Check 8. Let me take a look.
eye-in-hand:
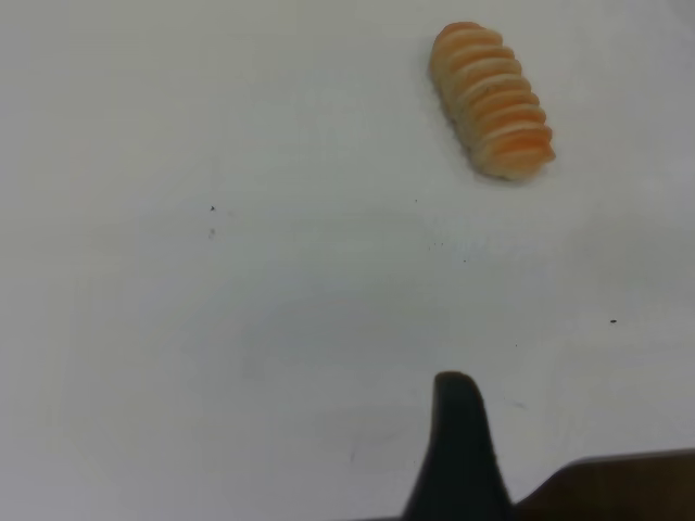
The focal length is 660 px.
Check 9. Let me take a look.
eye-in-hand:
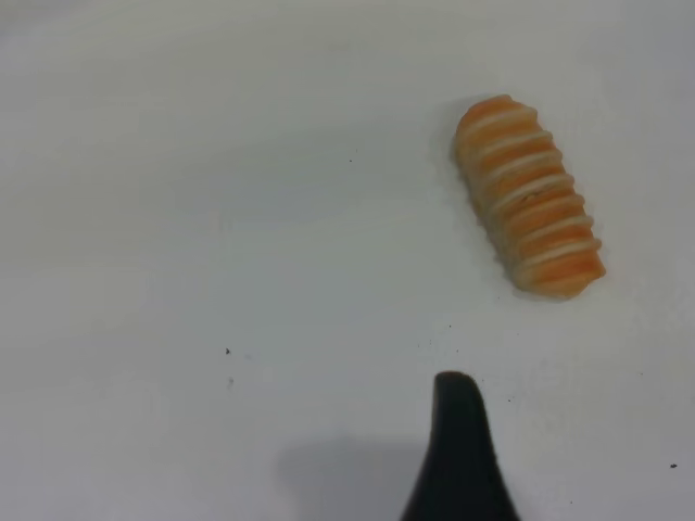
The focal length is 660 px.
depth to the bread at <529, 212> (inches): 17
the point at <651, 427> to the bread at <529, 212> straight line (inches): 6
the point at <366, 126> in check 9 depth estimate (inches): 20
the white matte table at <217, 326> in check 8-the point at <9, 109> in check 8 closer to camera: white matte table at <217, 326> in check 8
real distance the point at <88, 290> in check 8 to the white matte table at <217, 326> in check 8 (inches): 4
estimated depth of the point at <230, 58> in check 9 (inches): 20
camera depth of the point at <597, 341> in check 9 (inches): 18
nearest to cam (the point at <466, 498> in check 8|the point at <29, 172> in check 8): point at <466, 498> in check 8
